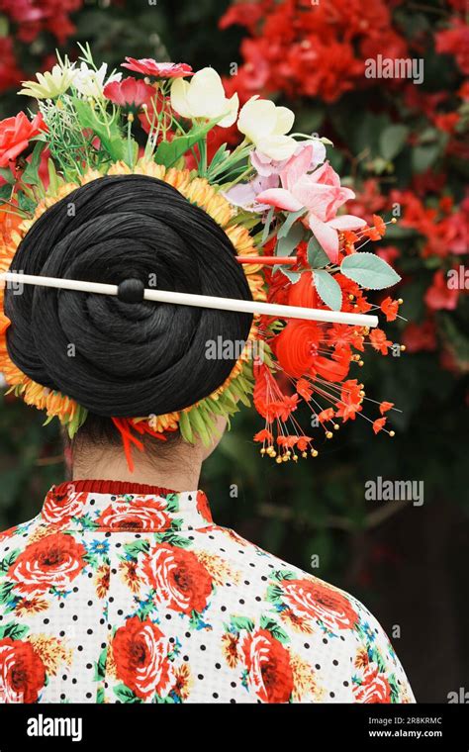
So how far away from us is the pink lily flower at (315, 200) in this picture? Use feet. Round it.

The z-distance from the camera to the pink lily flower at (315, 200) is 5 ft.

What is the depth value of the point at (238, 179)? Use feet. Round it.

Seen from the camera, the point at (238, 179) lies at a depth of 5 ft.

what is distance of the coiled hair bun at (116, 328) to the camera
Use feet. Round it.

Seen from the camera, the coiled hair bun at (116, 328) lies at a depth of 5 ft.

Please tell me the depth of the point at (132, 168) as seen from the camera. Use feet. Round it.

Seen from the camera, the point at (132, 168) lies at a depth of 5 ft.

The point at (106, 373) — depth? Use feet. Round it.

The point at (106, 373) appears at a camera distance of 5 ft.

